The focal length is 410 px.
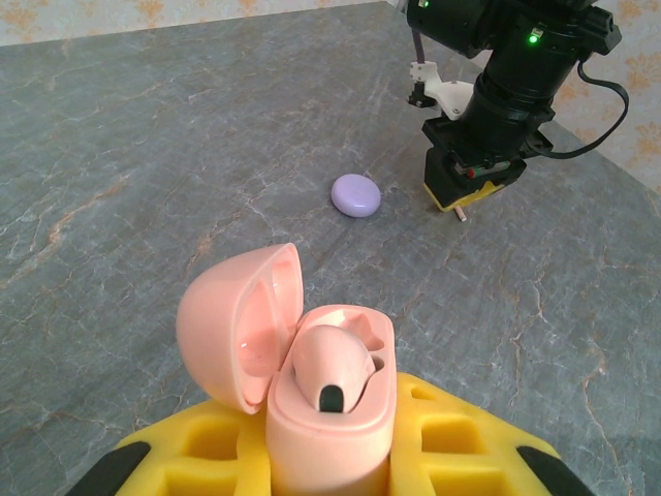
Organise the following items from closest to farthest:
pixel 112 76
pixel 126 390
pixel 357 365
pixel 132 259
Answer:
pixel 357 365 → pixel 126 390 → pixel 132 259 → pixel 112 76

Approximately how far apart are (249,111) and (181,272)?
0.749 feet

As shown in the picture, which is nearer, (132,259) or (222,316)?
(222,316)

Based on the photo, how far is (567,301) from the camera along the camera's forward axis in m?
0.393

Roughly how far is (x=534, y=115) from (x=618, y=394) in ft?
0.801

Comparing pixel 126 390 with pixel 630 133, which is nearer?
pixel 126 390

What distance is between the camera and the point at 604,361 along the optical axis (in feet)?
1.178

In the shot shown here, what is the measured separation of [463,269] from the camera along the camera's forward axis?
389 millimetres

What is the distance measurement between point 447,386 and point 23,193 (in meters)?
0.377

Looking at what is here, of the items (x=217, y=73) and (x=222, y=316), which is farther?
(x=217, y=73)

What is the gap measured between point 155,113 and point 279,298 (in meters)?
0.408

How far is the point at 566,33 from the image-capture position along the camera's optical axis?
10.22 inches

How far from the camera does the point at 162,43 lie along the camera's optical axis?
0.508 m

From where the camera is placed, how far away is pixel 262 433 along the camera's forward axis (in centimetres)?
6.5

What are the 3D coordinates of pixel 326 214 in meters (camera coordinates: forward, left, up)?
(0.393, -0.001, 0.033)

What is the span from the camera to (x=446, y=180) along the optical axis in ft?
1.229

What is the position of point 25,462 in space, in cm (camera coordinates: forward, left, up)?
(22.8, 17.0, -12.1)

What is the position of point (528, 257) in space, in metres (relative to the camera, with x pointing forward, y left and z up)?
(0.417, -0.209, -0.009)

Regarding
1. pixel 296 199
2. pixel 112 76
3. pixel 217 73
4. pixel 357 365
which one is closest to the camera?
pixel 357 365

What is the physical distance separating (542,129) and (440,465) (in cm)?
64.4

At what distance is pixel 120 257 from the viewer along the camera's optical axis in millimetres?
317

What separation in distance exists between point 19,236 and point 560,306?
472mm

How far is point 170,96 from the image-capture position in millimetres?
449
